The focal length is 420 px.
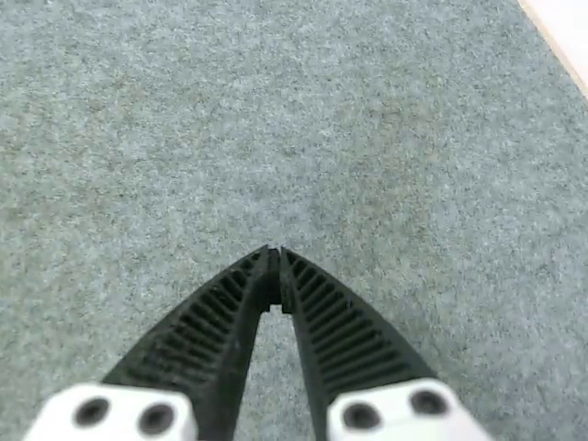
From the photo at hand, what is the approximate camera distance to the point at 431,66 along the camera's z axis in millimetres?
271

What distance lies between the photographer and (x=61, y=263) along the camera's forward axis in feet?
0.660

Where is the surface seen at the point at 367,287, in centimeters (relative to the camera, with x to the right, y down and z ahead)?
(4.2, 3.8, 21.9)

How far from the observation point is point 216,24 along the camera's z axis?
0.259 metres

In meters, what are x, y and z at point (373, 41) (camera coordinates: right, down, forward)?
(0.055, -0.112, 0.271)

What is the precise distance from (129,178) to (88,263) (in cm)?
4.7

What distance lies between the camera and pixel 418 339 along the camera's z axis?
214mm

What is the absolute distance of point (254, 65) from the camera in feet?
0.830

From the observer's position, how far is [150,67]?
242 millimetres

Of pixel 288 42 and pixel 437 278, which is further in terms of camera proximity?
pixel 288 42

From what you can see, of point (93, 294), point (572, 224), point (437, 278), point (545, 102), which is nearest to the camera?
point (93, 294)

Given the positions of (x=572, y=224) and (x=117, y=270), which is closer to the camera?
(x=117, y=270)

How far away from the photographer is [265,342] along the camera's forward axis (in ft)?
0.663

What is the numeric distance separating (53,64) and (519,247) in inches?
11.12

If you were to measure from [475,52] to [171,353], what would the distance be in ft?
0.914

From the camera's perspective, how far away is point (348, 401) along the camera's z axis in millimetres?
74

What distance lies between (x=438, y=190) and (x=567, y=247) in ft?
0.269

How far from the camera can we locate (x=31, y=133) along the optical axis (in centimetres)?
21.9

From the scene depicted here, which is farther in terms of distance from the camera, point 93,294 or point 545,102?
point 545,102

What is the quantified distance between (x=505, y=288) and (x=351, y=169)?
0.107 m

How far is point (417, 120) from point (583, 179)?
110mm

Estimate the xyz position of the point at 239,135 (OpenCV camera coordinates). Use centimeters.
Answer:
(-2.8, -4.5, 23.7)

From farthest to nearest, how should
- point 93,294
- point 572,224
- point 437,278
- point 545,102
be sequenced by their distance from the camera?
point 545,102 > point 572,224 > point 437,278 > point 93,294
